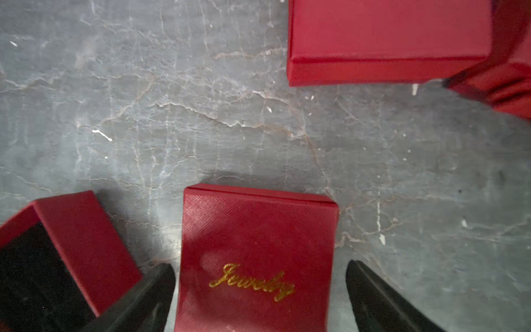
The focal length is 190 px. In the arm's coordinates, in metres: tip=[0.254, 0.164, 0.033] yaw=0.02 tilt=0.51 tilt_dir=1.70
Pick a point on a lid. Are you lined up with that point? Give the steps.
Lid: at (259, 224)
Spot straight below the gripper: (261, 268)
Gap right in the image ≈ -0.002 m
Gap up in the image ≈ 0.021 m
Image right, in the arm's axes = (cos(yaw), sin(yaw)) = (cos(0.02), sin(0.02)) = (1.000, 0.020)
Image up, in the arm's axes = (-sin(yaw), cos(yaw)) = (-0.020, 1.000)
Move = gap right × image right + gap up × image up = -0.002 × (1.000, 0.020) + 0.021 × (-0.020, 1.000) = (-0.002, 0.021) m
Goal = tip + move = (0.254, 0.164) + (-0.002, 0.021) = (0.252, 0.185) m
Distance to move = √((-0.002)² + 0.021²) = 0.021 m
Lined up (within 0.02 m)? 0.021 ≥ 0.02, so no
